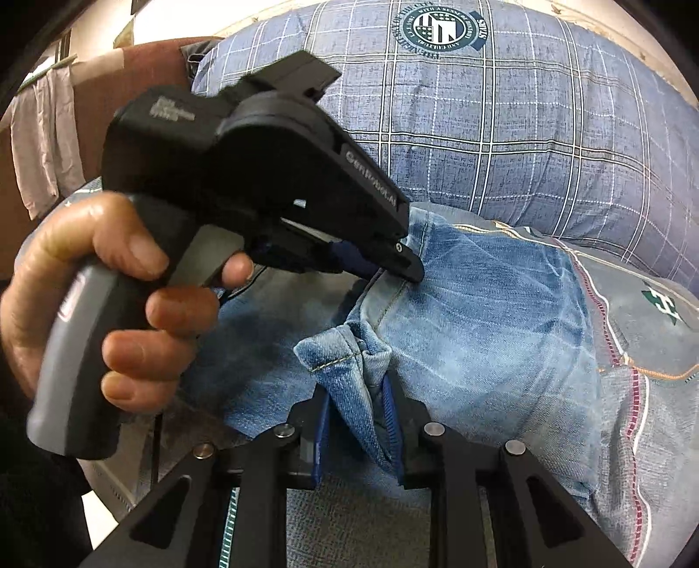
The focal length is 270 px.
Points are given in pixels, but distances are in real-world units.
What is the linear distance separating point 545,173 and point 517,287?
287 millimetres

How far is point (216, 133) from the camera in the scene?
0.059m

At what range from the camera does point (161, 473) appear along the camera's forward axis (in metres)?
0.098

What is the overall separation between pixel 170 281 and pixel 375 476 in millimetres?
111

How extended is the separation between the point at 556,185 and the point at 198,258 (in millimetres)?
432

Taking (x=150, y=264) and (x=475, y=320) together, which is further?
(x=475, y=320)

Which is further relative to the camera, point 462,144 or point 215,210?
point 462,144

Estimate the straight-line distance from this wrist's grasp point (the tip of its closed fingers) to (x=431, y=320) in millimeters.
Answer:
53

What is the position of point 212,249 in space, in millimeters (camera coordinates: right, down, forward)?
(-54, -22, 92)

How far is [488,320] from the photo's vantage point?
136 millimetres

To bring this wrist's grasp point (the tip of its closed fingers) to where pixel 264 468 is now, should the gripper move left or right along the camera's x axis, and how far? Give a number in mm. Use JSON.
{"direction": "left", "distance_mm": 23}

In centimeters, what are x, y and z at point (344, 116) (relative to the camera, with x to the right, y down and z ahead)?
(-1.4, -30.4, 35.2)

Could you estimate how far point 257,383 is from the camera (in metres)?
0.128

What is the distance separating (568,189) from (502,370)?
0.354m

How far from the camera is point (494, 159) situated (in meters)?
0.303

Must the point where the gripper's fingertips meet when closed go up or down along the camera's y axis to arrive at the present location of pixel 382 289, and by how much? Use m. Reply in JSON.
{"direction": "up", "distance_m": 0.045}

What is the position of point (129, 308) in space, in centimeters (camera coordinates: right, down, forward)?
(-7.9, 0.1, 7.0)

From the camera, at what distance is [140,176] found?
0.190 ft

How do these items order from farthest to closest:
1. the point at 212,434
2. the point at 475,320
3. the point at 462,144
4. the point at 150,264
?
the point at 462,144 > the point at 475,320 > the point at 212,434 > the point at 150,264

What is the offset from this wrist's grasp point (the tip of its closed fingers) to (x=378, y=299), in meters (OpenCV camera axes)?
(0.013, -0.040, 0.021)

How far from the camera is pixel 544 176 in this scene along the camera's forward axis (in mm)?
281

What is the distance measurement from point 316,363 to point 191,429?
0.088 metres

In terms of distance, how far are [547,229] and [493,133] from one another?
6.58 inches

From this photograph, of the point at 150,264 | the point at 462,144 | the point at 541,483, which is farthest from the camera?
the point at 462,144

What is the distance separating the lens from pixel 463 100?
0.282 m

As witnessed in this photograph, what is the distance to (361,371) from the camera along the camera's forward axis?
106 mm
